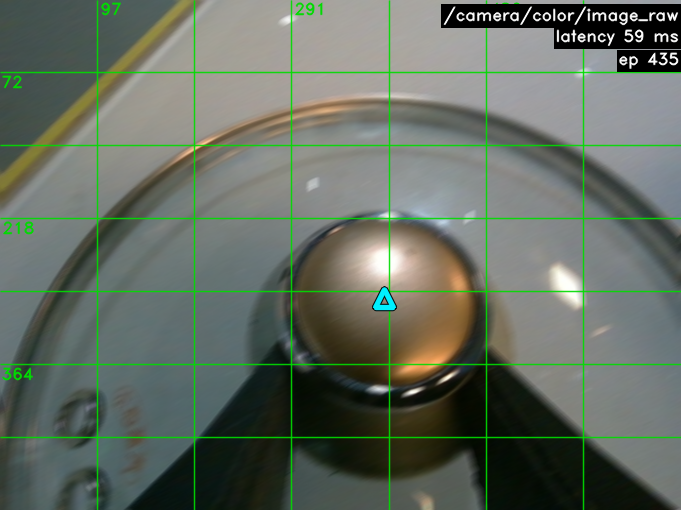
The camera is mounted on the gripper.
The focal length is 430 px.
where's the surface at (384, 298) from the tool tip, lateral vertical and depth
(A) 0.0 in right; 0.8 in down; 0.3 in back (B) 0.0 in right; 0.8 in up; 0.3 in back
B

